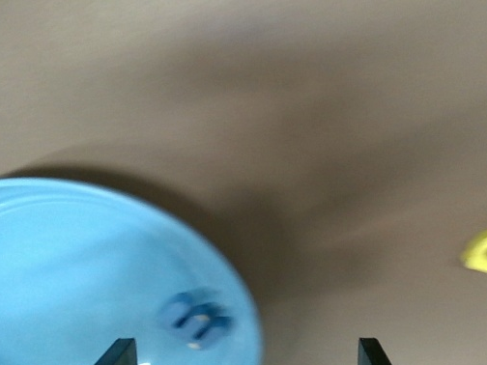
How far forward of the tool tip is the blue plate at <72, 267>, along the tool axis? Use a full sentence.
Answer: Only counting the approach direction, the blue plate at <72, 267> is forward of the fingertip plane by 38 millimeters.
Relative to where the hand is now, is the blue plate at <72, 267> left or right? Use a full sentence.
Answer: Relative to my fingers, the blue plate at <72, 267> is on my left.
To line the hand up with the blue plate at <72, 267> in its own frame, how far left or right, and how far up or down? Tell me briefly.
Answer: Move the gripper 97 millimeters left and 25 millimeters up.
